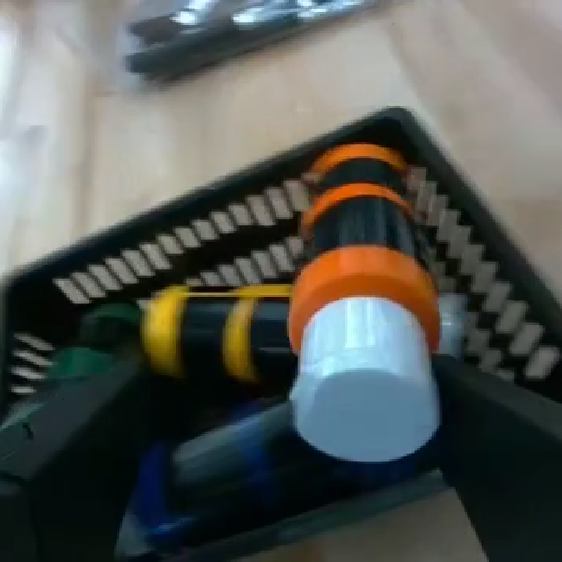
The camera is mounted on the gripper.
(1) A time-of-flight sensor at the camera times light round trips. Which gives the longer round trip: the white cap at (367, 383) or the yellow-banded tube at (208, 331)?
A. the white cap
B. the yellow-banded tube
Solution: B
(2) From the viewpoint of someone looking back toward the camera, is the white cap at (367, 383) left of the yellow-banded tube at (208, 331)?
A. yes
B. no
Solution: A
(3) To touch the white cap at (367, 383), would the camera have to travel farther than the yellow-banded tube at (208, 331) is from it?
A. yes
B. no
Solution: B
(4) Looking from the camera, where would a wedge on the white cap at (367, 383) stop it from drifting sideways into the yellow-banded tube at (208, 331), right or left?
A. right
B. left
Solution: B
